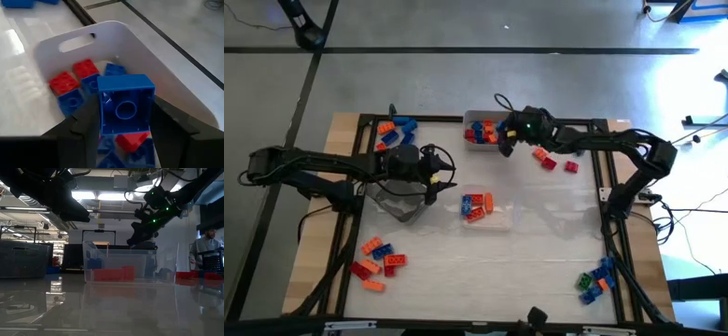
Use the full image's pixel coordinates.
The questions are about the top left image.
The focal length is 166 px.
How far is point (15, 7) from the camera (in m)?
0.358
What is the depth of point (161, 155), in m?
0.081
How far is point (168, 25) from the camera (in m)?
1.845
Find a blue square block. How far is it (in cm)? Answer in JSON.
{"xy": [124, 104], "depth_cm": 10.2}
